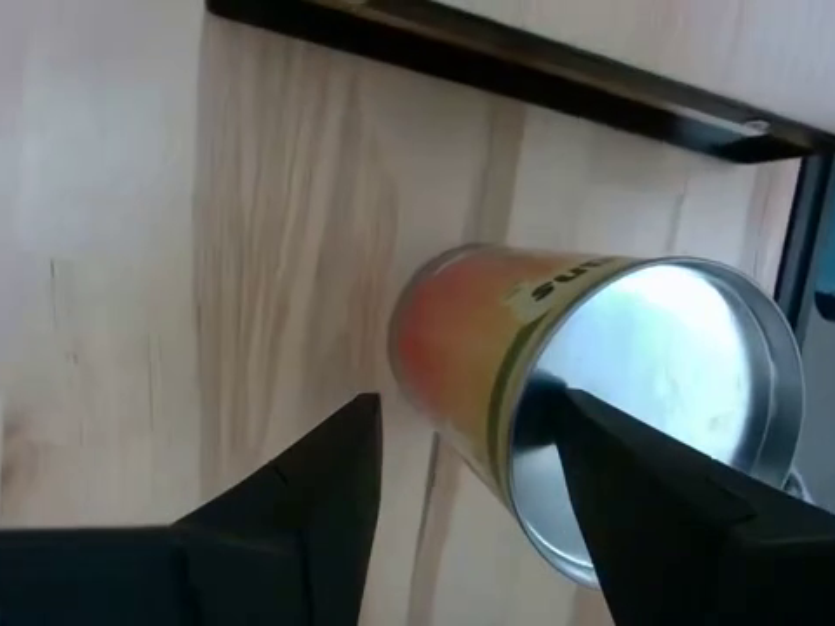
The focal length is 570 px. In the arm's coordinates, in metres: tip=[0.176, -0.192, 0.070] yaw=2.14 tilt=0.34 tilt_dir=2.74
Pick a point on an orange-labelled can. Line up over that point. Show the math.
Orange-labelled can: pixel (468, 345)
Spot straight below the gripper: (469, 417)
Offset right in the image ≈ 0.006 m
Offset up in the image ≈ 0.011 m
Image right, in the arm's axes = (cos(yaw), sin(yaw)) = (cos(2.14), sin(2.14)) = (-0.539, 0.842)
Image up, in the arm's axes = (-sin(yaw), cos(yaw)) = (-0.842, -0.539)
Move = offset right * image right + offset up * image up = 0.006 * (-0.539, 0.842) + 0.011 * (-0.842, -0.539) = (-0.012, -0.001) m
New position = tip + move = (0.176, -0.192) + (-0.012, -0.001) = (0.164, -0.193) m
Distance to move = sqrt((-0.012)^2 + (-0.001)^2) = 0.012 m
Lined up before moving (within 0.02 m)? 0.012 < 0.02, so yes
